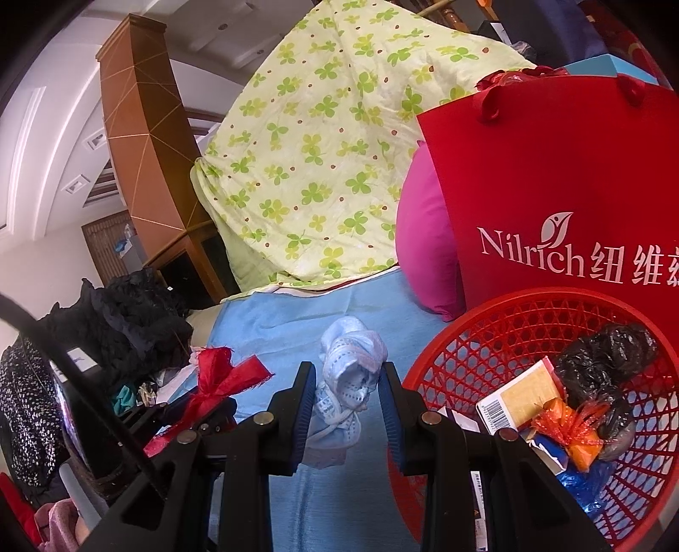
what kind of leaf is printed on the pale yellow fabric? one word Clover
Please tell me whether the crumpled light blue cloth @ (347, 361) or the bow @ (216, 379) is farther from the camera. The bow
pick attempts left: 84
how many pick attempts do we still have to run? 84 pick attempts
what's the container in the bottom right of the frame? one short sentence It's a red plastic basket with an open lattice side.
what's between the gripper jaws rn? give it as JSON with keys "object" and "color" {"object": "crumpled fabric item", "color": "light blue"}
